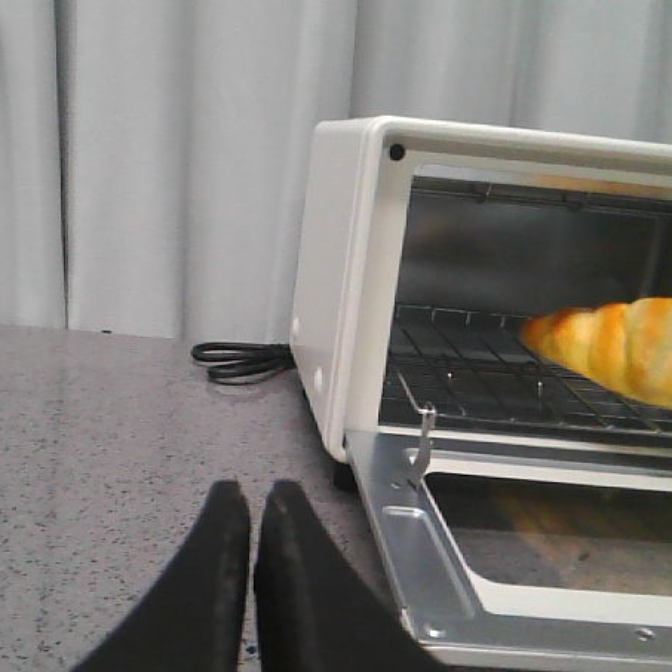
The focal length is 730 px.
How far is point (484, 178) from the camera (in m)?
0.368
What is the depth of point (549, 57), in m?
0.647
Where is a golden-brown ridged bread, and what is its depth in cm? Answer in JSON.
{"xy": [651, 349], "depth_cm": 36.1}
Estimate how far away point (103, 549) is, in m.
0.338
